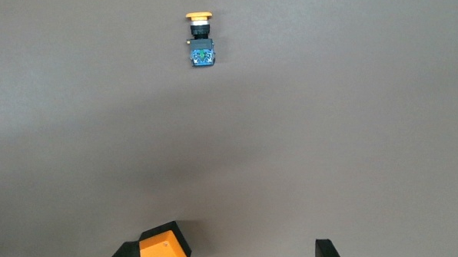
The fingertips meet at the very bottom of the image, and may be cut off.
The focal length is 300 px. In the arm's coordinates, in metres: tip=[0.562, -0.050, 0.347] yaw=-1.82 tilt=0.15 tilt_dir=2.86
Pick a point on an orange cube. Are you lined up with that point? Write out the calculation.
Orange cube: pixel (163, 254)
Where the gripper would land: (239, 117)
Offset right in the picture ≈ -0.133 m
Offset up in the picture ≈ -0.223 m
Picture right, in the arm's axes = (cos(yaw), sin(yaw)) = (cos(-1.82), sin(-1.82)) = (-0.247, -0.969)
Picture up, in the arm's axes = (-sin(yaw), cos(yaw)) = (0.969, -0.247)
Move = offset right × picture right + offset up × picture up = -0.133 × (-0.247, -0.969) + (-0.223) × (0.969, -0.247) = (-0.183, 0.184) m
Target = tip + move = (0.562, -0.050) + (-0.183, 0.184) = (0.379, 0.134) m
Length of the move = √((-0.183)² + 0.184²) = 0.260 m
Lined up (within 0.02 m)? 0.260 ≥ 0.02, so no
